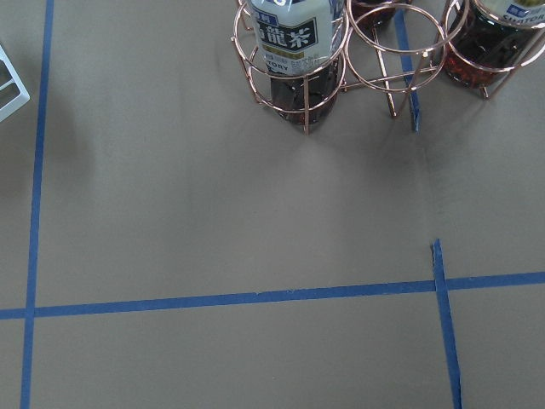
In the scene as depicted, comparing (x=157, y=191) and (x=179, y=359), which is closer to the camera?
(x=179, y=359)

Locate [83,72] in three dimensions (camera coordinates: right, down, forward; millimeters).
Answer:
(-216, -152, 449)

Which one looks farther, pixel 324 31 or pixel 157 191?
pixel 157 191

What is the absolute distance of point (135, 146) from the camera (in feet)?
1.383

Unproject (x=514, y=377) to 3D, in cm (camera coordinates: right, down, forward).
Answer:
(20.3, 14.4, 33.0)

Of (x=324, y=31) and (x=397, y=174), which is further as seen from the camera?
(x=397, y=174)

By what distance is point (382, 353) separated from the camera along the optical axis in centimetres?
34.9

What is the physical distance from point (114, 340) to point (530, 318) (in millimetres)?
378

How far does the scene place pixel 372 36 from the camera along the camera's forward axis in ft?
1.345

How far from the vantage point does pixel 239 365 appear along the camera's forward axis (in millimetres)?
363

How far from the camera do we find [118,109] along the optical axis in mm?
433

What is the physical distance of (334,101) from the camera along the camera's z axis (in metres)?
0.379

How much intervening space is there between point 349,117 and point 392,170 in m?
0.069

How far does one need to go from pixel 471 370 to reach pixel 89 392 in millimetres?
348

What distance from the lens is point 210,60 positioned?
430 millimetres

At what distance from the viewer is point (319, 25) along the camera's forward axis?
246mm

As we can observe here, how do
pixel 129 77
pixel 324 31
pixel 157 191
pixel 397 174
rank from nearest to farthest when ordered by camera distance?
1. pixel 324 31
2. pixel 397 174
3. pixel 157 191
4. pixel 129 77

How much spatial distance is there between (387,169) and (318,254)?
0.345 ft

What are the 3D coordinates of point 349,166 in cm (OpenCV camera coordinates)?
(7.5, -3.9, 38.6)

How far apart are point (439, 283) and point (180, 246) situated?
0.807 feet

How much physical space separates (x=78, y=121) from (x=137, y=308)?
217 millimetres

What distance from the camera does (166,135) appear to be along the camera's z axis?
419mm

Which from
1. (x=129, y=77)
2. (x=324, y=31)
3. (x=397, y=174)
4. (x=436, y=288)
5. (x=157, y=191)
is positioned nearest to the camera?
(x=324, y=31)
